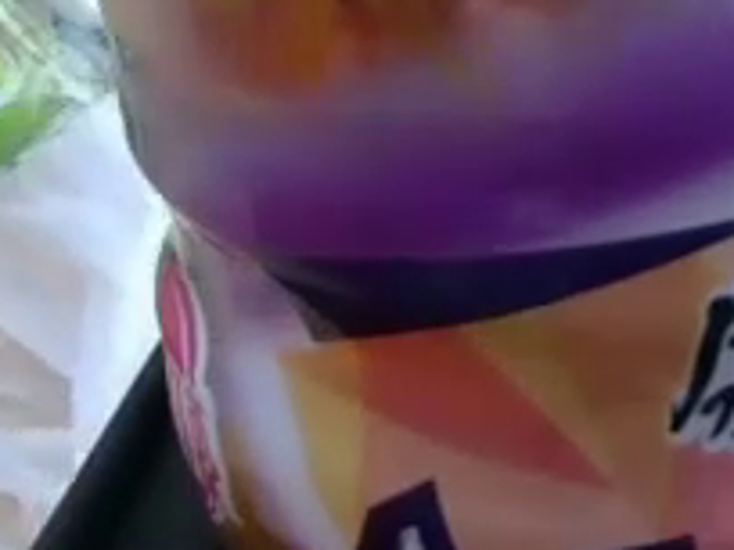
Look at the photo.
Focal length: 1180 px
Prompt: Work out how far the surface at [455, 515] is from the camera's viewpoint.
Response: 68 mm

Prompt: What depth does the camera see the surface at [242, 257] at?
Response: 67 mm

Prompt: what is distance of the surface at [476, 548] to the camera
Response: 68 mm

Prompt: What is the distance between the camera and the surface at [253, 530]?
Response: 79 mm

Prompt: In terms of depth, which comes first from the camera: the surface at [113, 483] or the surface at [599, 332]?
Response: the surface at [599, 332]

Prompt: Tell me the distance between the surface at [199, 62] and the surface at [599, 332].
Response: 25 mm

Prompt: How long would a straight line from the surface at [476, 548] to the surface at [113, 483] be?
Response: 34 mm

